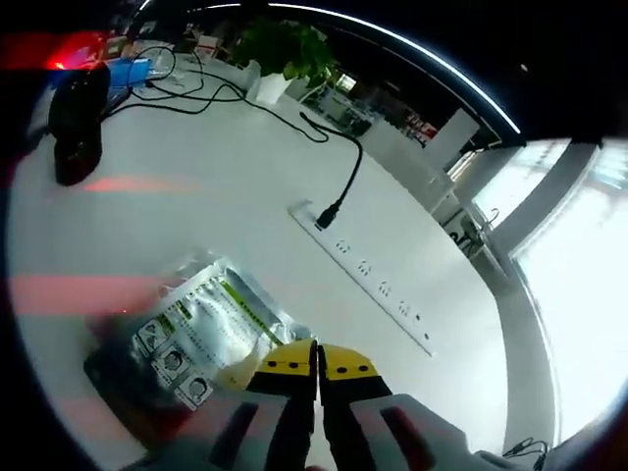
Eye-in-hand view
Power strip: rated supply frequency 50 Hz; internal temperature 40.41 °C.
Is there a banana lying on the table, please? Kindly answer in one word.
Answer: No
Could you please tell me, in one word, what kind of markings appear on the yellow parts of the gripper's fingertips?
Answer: Dots
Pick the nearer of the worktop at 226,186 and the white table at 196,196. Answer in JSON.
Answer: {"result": "white table"}
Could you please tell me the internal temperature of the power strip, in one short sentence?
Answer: The power strip's internal temperature is 40.41 °C.
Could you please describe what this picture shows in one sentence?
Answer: A gripper with yellow and black fingertips reaches over a white table holding a shiny packet, a power strip, black cables and a potted plant, with bright windows to the right.
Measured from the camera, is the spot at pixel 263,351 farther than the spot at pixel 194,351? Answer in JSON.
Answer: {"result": true}
